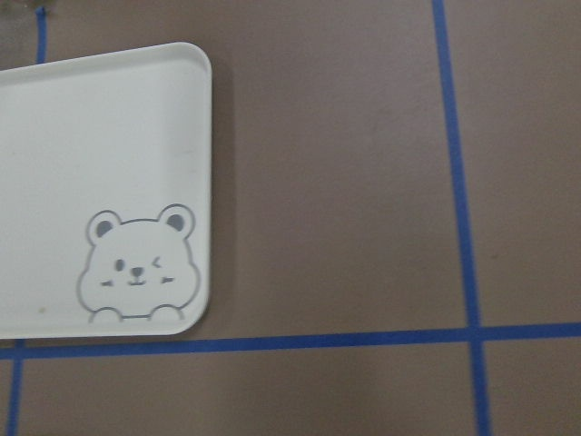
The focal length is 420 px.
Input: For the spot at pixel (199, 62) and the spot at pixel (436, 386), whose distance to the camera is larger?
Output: the spot at pixel (199, 62)
